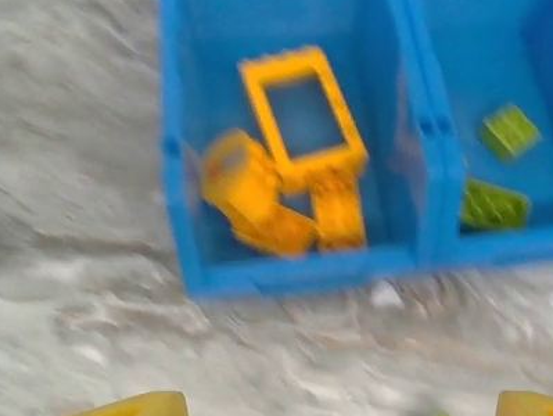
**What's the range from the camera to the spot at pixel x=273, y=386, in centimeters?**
It's roughly 35.7 centimeters from the lens.

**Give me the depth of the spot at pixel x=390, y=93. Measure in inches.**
It's about 14.0 inches away.

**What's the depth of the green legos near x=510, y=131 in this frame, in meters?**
Approximately 0.402 meters.

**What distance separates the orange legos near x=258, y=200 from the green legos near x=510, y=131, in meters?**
About 0.204 meters, straight-line.

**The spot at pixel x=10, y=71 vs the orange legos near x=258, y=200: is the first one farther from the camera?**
Yep.

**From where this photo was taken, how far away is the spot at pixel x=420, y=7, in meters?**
Its depth is about 0.335 meters.

